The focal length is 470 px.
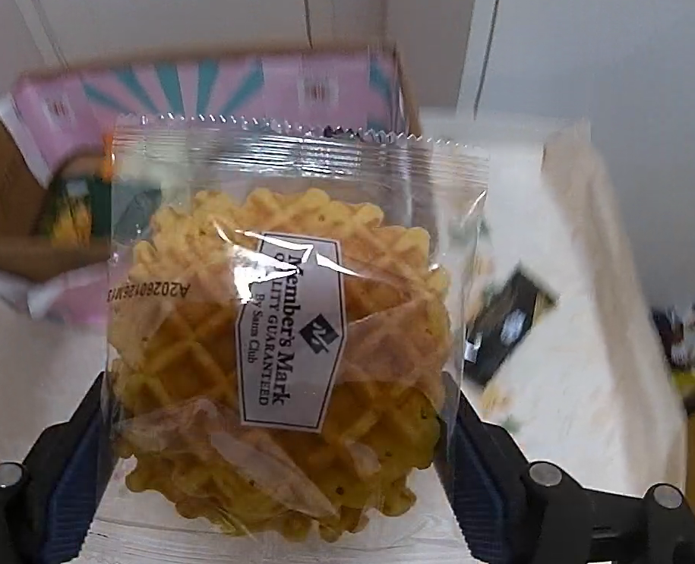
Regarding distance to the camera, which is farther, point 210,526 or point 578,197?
point 578,197

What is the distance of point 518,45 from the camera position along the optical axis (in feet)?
1.051

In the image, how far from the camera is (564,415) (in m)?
0.281

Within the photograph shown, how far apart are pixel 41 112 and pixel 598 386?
1.569ft

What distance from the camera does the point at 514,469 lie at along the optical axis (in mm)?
80

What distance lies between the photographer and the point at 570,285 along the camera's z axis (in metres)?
0.330

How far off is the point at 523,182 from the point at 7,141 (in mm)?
427

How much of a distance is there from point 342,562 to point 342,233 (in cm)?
8.1

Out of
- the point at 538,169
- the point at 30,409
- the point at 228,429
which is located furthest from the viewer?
the point at 538,169

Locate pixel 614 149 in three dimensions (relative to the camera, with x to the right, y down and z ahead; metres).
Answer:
(0.284, -0.130, 0.415)

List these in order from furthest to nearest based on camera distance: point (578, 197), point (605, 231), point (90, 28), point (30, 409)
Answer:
point (90, 28), point (578, 197), point (605, 231), point (30, 409)

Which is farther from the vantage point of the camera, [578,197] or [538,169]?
[538,169]

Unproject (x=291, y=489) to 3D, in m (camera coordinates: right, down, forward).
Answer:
(-0.010, 0.044, 0.090)

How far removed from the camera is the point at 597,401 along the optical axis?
11.21 inches

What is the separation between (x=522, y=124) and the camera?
1.289 feet

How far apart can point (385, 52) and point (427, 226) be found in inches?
8.77

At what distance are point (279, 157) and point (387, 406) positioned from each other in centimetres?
6.3

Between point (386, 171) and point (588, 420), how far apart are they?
0.847ft

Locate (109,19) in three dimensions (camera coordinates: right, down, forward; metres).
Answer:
(-0.617, -0.714, 0.991)

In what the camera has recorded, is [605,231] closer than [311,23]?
Yes

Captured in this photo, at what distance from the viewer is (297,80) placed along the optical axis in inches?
11.84

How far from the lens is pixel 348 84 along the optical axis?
30.6cm

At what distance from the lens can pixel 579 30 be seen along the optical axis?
301 mm
